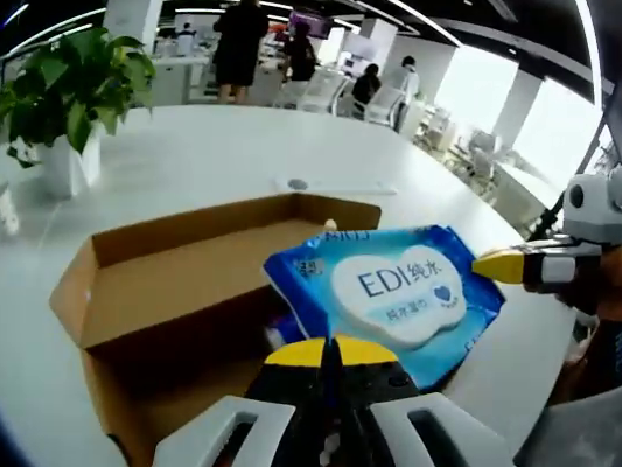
At what distance from the camera does the open brown cardboard box at column 151, row 288 appear? [centimeters] Just the number. 18.0
Camera distance of the white table at column 218, row 160? [centimeters] Just the number. 49.0
Is it the case that the point at column 344, row 192 lies farther from the camera than the point at column 396, row 147? Reply YES or NO. NO
Which of the point at column 353, row 168 and the point at column 258, row 75 is at the greater distance from the camera? point at column 258, row 75
Does the point at column 461, row 165 or the point at column 179, row 328 sit farther from the camera? point at column 461, row 165
Could you work out the distance between the open brown cardboard box at column 151, row 288 and the white table at column 218, row 160? [centimeters] Just the number. 37.5
How far is the point at column 444, row 152 from me, looking through this camera? [centimeters] Just the number. 413.9
